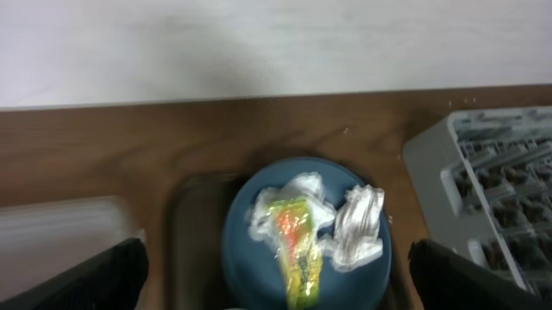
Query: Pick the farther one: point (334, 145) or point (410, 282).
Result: Point (334, 145)
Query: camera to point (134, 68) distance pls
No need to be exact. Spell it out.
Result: Three hundred fifty-one millimetres
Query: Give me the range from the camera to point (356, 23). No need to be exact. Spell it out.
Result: Three hundred forty-nine millimetres
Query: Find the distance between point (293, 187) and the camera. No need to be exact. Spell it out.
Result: Three hundred eighty millimetres
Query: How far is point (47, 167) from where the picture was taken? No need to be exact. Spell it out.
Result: Three hundred fifty-nine millimetres
